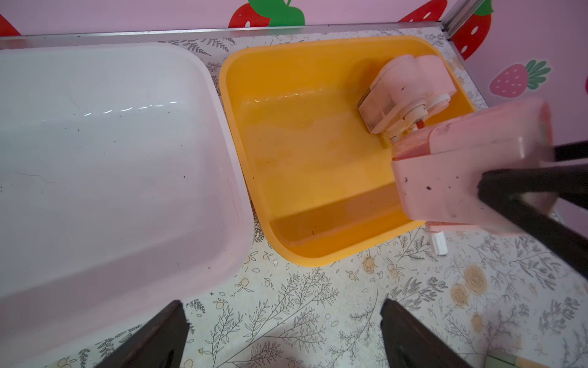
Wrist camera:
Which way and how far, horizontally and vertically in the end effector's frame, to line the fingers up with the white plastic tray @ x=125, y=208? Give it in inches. left: 7.2 in, down: 1.4 in
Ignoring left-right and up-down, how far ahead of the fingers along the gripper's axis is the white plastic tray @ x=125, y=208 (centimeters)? around 13.5 cm
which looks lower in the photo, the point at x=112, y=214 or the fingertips the fingertips
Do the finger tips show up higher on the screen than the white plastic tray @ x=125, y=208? no
